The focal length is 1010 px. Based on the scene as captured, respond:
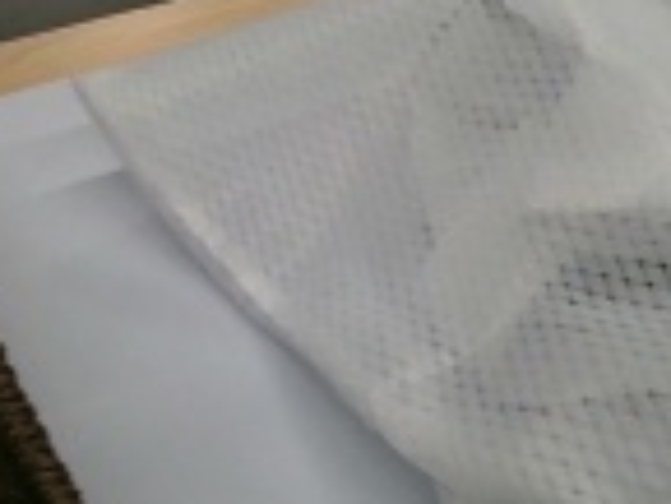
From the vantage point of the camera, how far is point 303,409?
325 mm

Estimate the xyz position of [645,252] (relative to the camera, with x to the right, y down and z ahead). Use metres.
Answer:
(0.090, 0.000, 0.297)

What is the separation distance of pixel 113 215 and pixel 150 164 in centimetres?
3.3

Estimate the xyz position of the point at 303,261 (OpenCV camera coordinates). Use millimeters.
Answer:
(-12, 4, 367)

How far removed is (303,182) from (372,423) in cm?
11.1

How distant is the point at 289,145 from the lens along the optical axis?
1.247ft

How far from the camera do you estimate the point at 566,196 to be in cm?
31.7

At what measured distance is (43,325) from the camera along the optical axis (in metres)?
0.349

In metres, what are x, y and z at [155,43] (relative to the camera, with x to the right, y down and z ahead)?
(-0.093, -0.106, 0.516)

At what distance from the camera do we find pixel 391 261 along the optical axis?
348mm

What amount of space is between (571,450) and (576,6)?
172 millimetres

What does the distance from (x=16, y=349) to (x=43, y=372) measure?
0.016 m

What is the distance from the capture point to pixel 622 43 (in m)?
0.348

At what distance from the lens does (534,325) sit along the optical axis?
298mm

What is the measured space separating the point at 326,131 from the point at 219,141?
0.132 ft

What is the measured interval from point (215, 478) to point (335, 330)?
0.067 meters

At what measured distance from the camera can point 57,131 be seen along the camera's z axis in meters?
0.443

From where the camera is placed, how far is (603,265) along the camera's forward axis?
30.3 centimetres
